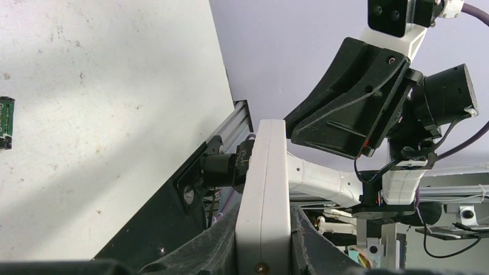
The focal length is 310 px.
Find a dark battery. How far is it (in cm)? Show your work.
Location: (5, 106)
Edge pixels: (3, 148), (6, 96)
Size in the image = sqrt((6 - 3)^2 + (148 - 96)^2) = 52 px
Physical size ≈ 4.3 cm
Depth = focal length * physical size / size in the image = 310 * 4.3 / 52 = 25.6 cm
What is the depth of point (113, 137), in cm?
37.1
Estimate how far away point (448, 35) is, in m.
0.687
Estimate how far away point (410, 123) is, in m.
0.361
